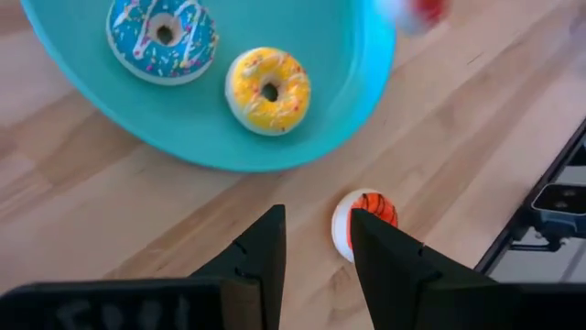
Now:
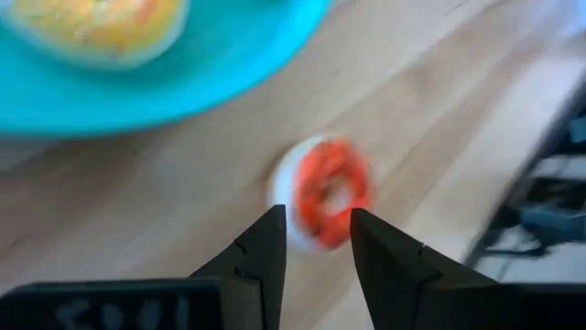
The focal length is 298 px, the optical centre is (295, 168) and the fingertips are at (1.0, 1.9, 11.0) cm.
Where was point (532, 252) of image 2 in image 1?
[548, 246]
